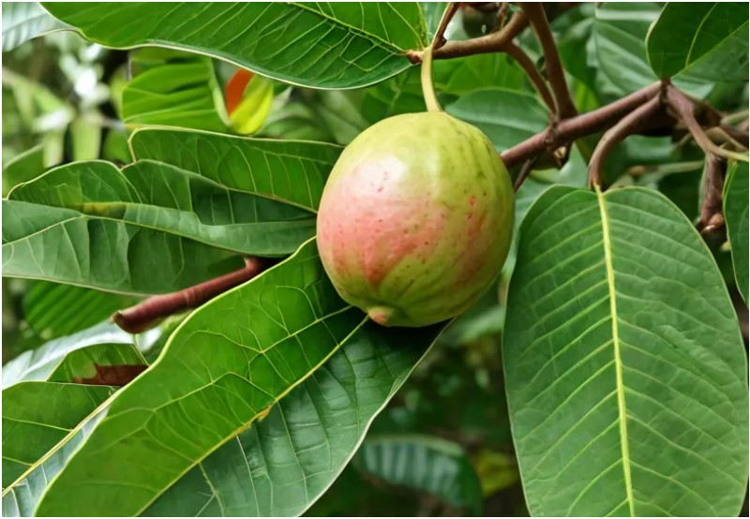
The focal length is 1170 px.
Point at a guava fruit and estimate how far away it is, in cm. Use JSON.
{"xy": [416, 218], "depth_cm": 35.3}
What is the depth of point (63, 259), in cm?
39.4
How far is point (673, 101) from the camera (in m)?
0.454
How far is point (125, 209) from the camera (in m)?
0.402
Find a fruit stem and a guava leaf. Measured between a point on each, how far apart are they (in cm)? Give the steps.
Fruit stem: at (428, 81), depth ≈ 39.6 cm
Guava leaf: at (238, 399), depth ≈ 36.8 cm
Offset across the image ≈ 12.1 cm
Depth offset = 39.6 - 36.8 = 2.8 cm
Total distance = √(offset across the image² + depth offset²) = √(12.1² + 2.8²) = 12.4 cm
